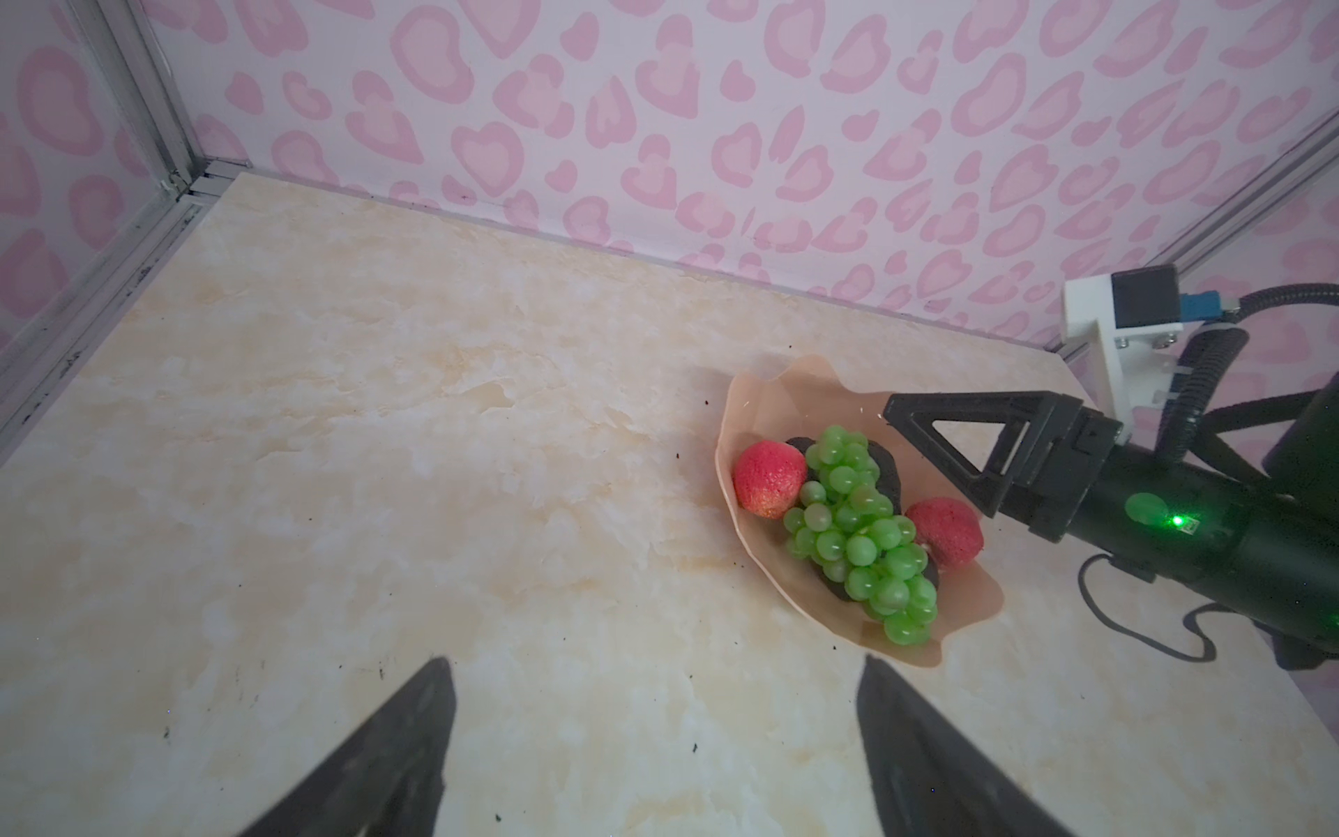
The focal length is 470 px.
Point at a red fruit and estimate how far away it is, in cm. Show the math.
Location: (769, 478)
Opposite edges: (754, 513), (781, 441)
Size in pixels = sqrt((781 - 754)^2 + (513 - 441)^2) = 77 px
Real size ≈ 5.7 cm
Distance from the camera = focal length * real size / size in pixels = 470 * 5.7 / 77 = 34.8 cm
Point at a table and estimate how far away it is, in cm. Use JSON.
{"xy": [363, 434], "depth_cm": 35.1}
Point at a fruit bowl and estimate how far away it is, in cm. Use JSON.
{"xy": [783, 405], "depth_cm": 44.6}
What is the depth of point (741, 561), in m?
0.383
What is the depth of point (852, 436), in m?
0.370
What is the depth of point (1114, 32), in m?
0.454
